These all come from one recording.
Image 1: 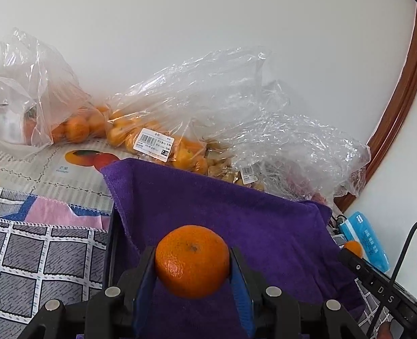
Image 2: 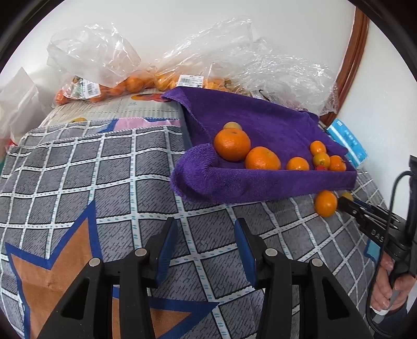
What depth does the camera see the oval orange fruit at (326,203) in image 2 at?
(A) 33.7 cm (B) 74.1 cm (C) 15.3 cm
C
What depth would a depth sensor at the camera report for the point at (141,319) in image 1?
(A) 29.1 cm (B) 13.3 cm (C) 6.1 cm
C
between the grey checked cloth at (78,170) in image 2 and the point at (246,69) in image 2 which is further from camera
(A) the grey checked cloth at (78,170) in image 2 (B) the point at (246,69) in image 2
B
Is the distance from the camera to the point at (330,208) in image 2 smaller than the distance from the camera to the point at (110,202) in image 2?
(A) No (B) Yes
A
